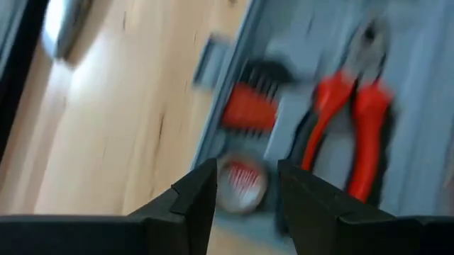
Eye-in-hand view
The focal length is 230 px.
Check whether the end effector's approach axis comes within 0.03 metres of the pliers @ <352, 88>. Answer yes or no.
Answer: No
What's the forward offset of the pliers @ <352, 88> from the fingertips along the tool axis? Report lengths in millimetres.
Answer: Still 47 millimetres.
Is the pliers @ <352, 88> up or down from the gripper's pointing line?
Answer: Move up.
